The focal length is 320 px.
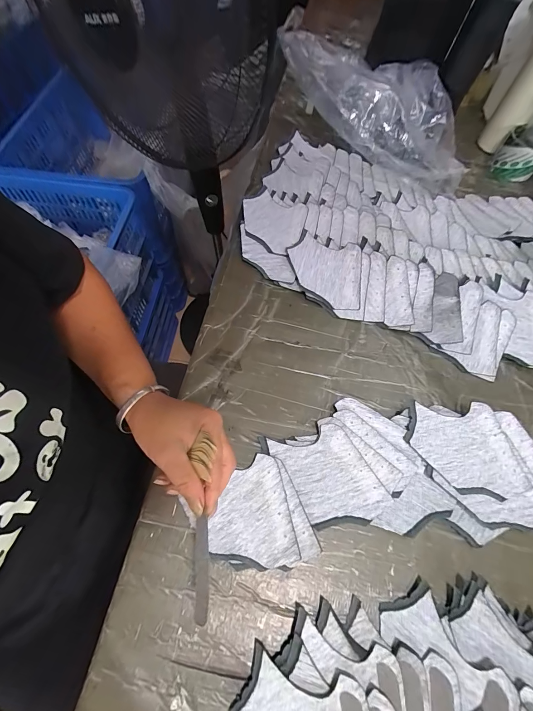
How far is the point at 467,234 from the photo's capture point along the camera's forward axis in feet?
1.723

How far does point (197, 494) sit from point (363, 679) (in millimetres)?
210

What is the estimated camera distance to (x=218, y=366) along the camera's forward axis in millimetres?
396

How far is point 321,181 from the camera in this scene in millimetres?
536

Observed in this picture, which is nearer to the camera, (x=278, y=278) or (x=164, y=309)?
(x=278, y=278)

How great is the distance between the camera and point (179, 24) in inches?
16.21

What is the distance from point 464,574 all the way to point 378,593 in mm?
92

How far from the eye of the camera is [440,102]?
0.539 m

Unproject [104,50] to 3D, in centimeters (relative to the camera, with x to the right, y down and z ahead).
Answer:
(-22.5, -42.4, 44.0)

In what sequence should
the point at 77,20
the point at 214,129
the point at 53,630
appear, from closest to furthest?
1. the point at 53,630
2. the point at 77,20
3. the point at 214,129

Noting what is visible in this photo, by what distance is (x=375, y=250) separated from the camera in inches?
18.14

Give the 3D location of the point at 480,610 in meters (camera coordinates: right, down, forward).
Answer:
(0.195, 0.233, 0.289)

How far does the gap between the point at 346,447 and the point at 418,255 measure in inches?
11.98

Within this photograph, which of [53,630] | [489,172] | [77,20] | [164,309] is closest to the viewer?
[53,630]

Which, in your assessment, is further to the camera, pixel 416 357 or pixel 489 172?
pixel 489 172

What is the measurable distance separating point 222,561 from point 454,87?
2.867 feet

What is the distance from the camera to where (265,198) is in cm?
53.6

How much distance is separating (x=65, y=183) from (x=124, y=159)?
49.1cm

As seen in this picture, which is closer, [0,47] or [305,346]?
[305,346]

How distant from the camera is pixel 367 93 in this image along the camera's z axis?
1.653 ft

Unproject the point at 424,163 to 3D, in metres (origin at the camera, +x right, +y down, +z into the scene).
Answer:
(0.260, -0.315, 0.520)

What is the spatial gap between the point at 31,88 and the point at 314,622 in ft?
6.425

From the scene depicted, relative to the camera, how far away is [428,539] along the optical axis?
0.329 meters
